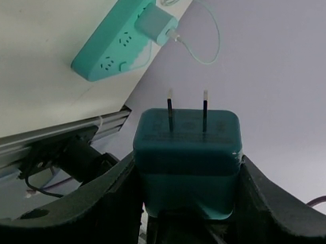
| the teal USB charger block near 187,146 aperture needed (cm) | 3.8 |
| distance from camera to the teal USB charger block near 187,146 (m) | 0.111 |
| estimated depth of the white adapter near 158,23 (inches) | 16.3 |
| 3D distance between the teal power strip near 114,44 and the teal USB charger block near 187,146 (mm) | 341 |
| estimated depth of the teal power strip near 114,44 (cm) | 41.2 |
